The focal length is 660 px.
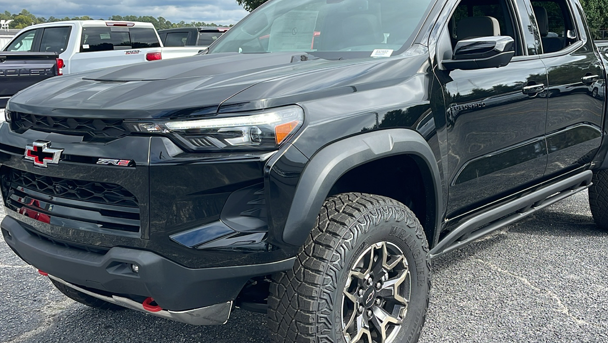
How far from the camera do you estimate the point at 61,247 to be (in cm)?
274

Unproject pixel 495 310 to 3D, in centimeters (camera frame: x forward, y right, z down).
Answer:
(361, 107, 77)

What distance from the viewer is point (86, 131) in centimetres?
263

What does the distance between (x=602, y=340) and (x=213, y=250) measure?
6.71 ft

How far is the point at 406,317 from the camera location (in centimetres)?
297

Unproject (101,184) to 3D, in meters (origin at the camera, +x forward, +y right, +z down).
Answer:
(2.58, -0.77, 0.05)

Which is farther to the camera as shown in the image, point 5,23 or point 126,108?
point 5,23

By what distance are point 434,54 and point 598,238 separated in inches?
100

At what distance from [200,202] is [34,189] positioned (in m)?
0.90

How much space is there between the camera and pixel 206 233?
7.94ft

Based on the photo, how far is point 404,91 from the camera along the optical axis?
116 inches

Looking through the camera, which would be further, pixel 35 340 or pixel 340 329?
pixel 35 340

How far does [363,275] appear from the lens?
276 cm

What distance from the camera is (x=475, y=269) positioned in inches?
169

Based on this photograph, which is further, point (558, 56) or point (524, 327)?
point (558, 56)

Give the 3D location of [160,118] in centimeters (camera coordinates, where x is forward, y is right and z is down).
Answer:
(245, -52, -19)

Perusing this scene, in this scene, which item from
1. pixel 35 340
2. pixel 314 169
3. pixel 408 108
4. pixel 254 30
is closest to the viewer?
pixel 314 169

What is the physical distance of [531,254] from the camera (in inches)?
179

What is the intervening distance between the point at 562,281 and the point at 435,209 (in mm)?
1389

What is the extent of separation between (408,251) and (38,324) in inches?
83.3

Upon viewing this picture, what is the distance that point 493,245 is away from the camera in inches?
188

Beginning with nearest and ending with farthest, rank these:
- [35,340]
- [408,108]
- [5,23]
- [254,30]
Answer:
[408,108] → [35,340] → [254,30] → [5,23]

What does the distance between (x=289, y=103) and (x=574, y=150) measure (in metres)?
2.53
